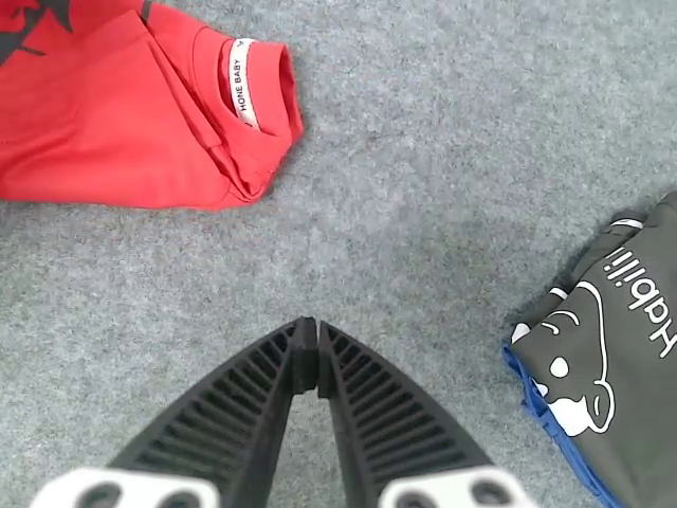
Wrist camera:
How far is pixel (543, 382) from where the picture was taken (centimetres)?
Pixel (543, 382) is at a depth of 25.9 centimetres.

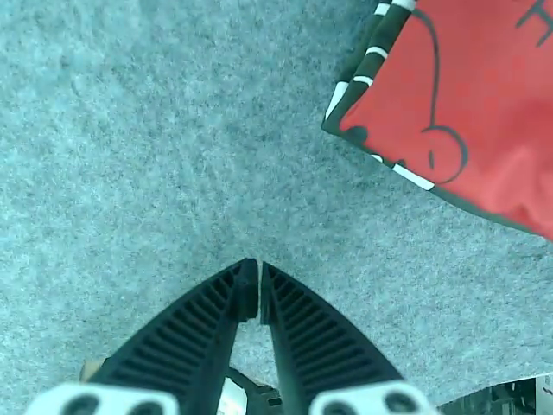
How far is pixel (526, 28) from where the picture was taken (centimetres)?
Pixel (526, 28) is at a depth of 15.1 centimetres.

